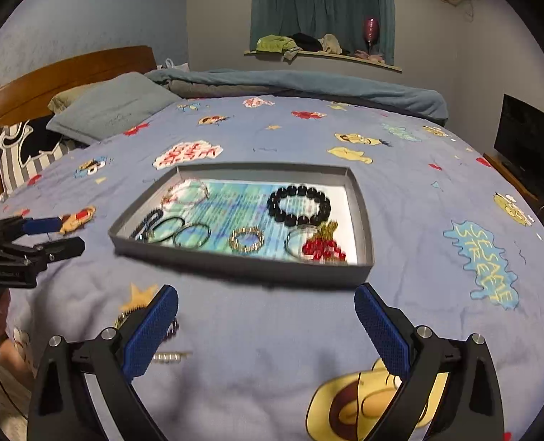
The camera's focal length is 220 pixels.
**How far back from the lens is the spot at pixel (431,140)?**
59.5 centimeters

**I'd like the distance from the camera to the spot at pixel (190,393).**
12.5 centimeters

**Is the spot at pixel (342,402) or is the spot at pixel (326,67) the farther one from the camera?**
the spot at pixel (326,67)

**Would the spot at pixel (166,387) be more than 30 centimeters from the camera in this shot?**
no

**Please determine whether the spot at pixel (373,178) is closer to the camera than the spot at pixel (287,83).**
yes

